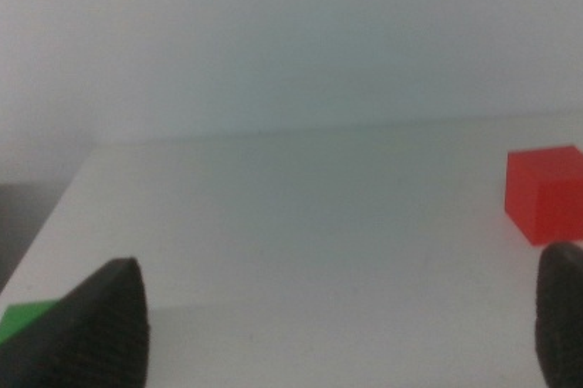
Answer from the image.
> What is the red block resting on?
a pale, flat tabletop
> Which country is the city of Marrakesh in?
Morocco
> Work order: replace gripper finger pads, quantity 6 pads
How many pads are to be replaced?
6 pads
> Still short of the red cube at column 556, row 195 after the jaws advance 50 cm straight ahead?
no
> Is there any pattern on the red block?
No, its visible faces look plain red with no pattern.
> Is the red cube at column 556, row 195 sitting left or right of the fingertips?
right
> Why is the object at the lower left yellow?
It isn't yellow; the object at the lower left is green.
